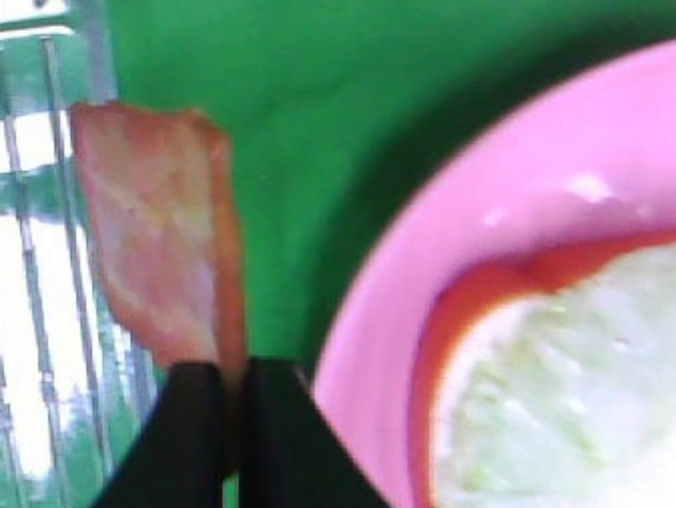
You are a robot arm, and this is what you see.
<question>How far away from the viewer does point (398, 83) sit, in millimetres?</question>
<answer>Looks like 242 mm.</answer>
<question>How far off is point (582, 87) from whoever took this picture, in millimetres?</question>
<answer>I'd estimate 217 mm.</answer>
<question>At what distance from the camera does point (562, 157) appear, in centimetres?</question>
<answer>Maybe 24.0 cm.</answer>
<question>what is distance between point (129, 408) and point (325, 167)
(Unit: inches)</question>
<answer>Close to 3.1 in.</answer>
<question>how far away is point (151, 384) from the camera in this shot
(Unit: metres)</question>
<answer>Around 0.249 m.</answer>
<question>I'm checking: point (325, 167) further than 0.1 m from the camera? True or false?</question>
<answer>True</answer>
